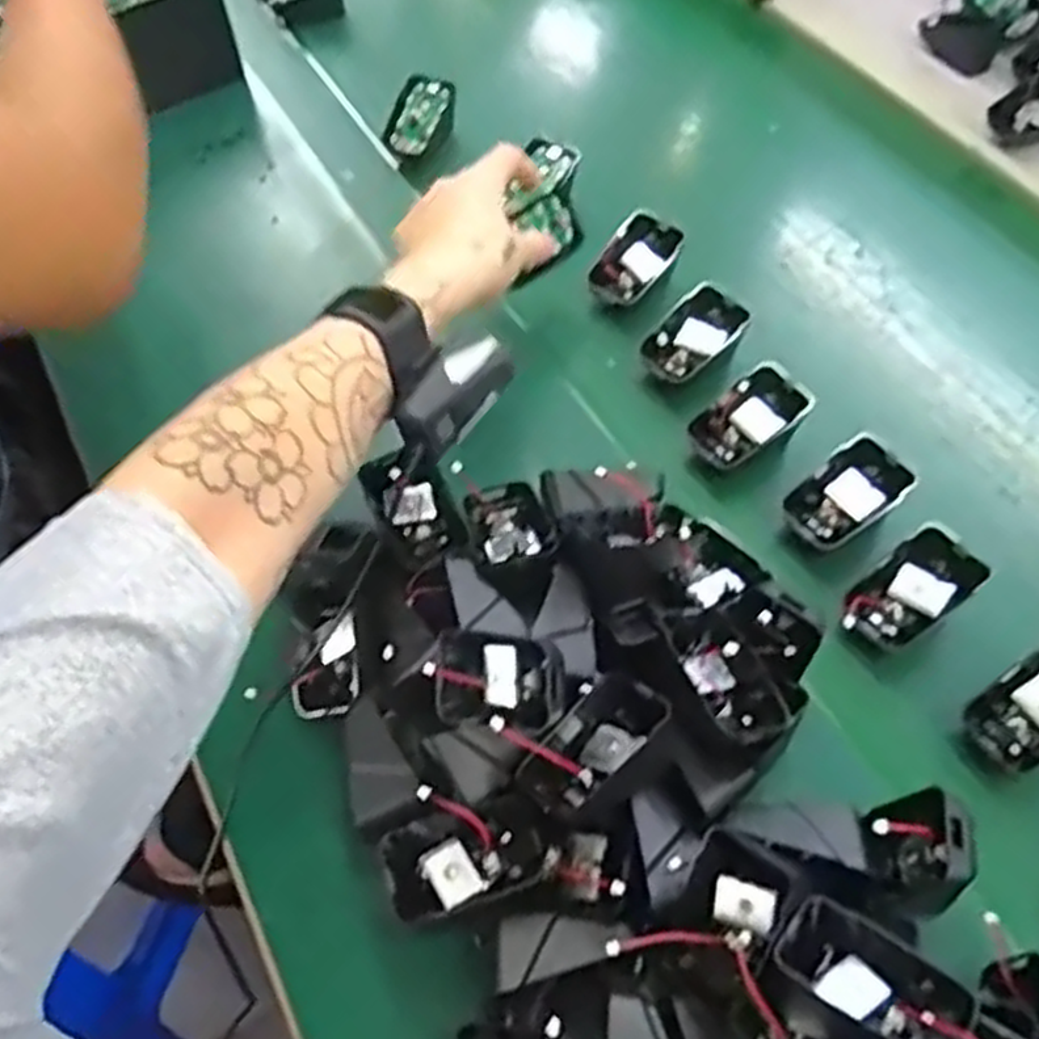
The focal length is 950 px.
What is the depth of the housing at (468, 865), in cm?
43.0
